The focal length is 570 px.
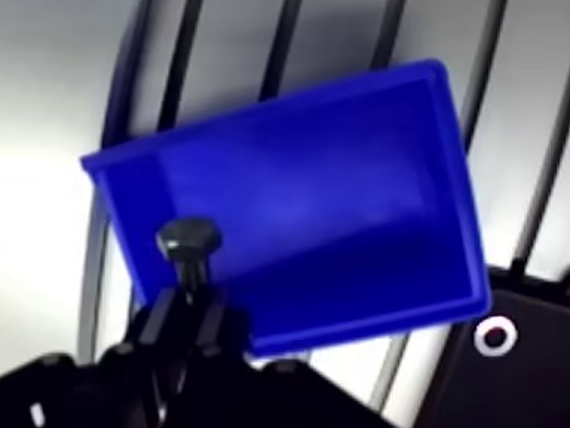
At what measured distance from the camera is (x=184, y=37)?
290 millimetres

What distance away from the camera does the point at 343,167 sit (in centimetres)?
28.6

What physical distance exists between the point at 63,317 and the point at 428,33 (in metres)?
0.257

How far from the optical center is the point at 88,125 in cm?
28.8

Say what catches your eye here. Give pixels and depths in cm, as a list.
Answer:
- black tray [563,391]: 29.3 cm

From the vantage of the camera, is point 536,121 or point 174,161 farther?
point 174,161

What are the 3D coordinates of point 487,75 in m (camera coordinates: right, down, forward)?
(0.102, -0.071, 0.269)

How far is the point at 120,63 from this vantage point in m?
0.280

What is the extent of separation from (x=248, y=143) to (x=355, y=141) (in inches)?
2.13

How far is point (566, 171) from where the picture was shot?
0.272 meters

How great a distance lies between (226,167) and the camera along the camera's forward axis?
29.4 centimetres

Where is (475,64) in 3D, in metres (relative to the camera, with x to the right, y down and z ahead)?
(0.096, -0.077, 0.272)

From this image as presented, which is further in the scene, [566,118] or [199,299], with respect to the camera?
[566,118]

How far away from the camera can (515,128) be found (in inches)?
10.67

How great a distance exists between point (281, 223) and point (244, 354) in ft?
0.506

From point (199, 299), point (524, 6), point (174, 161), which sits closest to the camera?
point (199, 299)

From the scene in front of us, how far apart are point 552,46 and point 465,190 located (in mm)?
113

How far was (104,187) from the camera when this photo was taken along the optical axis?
270mm
